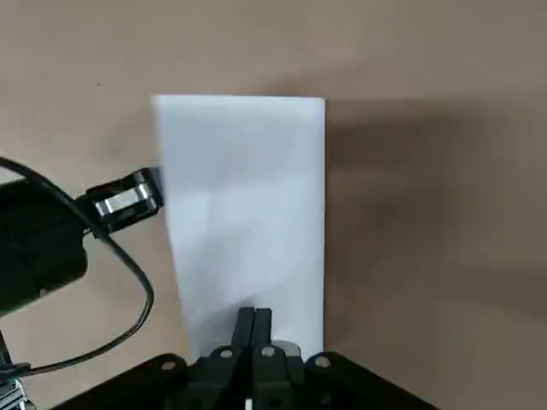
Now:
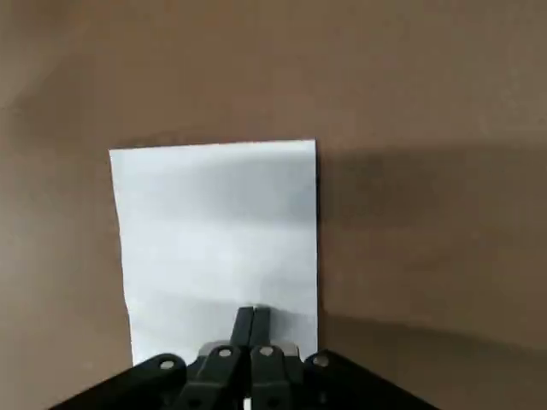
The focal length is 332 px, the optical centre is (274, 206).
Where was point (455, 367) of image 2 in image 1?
[394, 225]
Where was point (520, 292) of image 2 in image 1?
[426, 179]
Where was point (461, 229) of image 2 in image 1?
[398, 146]
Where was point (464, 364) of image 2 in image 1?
[399, 222]
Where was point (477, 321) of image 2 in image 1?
[405, 197]
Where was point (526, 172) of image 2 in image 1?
[429, 112]
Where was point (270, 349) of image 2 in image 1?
on the gripper
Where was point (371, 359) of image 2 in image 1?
[350, 227]
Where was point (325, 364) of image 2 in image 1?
on the gripper
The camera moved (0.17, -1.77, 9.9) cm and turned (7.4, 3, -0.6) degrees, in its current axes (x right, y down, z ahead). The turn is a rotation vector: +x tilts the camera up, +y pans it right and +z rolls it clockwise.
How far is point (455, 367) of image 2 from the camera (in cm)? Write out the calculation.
Match in image 1: (394, 225)
Lens distortion: small
Without the rotation = (394, 225) rotated by (-7.4, -3, 0.6) degrees = (376, 269)
Parallax in y = 269 - 367 = -98 px
Pixels from centre = 269 - 206 = 63 px
Depth = (focal length * move down - pixels from centre * move ahead) / parallax = (332 * (-1.77) - 63 * 9.9) / (-98) = (-587.64 - 623.7) / (-98) = -1211.34 / (-98) = 12.4 cm
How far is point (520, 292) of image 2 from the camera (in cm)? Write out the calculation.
Match in image 1: (426, 179)
Lens distortion: small
Without the rotation = (426, 179) rotated by (-7.4, -3, 0.6) degrees = (405, 224)
Parallax in x = 405 - 520 = -115 px
Pixels from centre = 405 - 274 = 131 px
Depth = (focal length * move right - pixels from centre * move ahead) / parallax = (332 * 0.17 - 131 * 9.9) / (-115) = (56.44 - 1296.9) / (-115) = -1240.46 / (-115) = 10.8 cm
